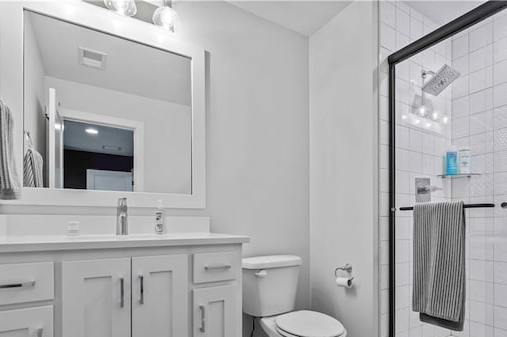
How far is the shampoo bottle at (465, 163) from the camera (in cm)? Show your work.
Opposite edges: (464, 148), (464, 174)
Real size ≈ 15.3 cm
Size in pixels = 174 − 148 = 26 px
Focal length ≈ 320 px
Distance = focal length × real size ÷ size in pixels = 320 × 15.3 ÷ 26 = 188.3 cm
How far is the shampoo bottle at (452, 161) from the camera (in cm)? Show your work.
Opposite edges: (451, 149), (451, 176)
Real size ≈ 15.8 cm
Size in pixels = 176 − 149 = 27 px
Distance = focal length × real size ÷ size in pixels = 320 × 15.8 ÷ 27 = 187.3 cm
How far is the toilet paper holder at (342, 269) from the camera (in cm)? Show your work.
Opposite edges: (334, 270), (353, 270)
Real size ≈ 12.5 cm
Size in pixels = 353 − 334 = 19 px
Distance = focal length × real size ÷ size in pixels = 320 × 12.5 ÷ 19 = 210.5 cm
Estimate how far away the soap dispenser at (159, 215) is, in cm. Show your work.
Opposite edges: (160, 199), (159, 234)
Real size ≈ 19.7 cm
Size in pixels = √((160 − 159)² + (234 − 199)²) = 35 px
Distance = focal length × real size ÷ size in pixels = 320 × 19.7 ÷ 35 = 180.1 cm
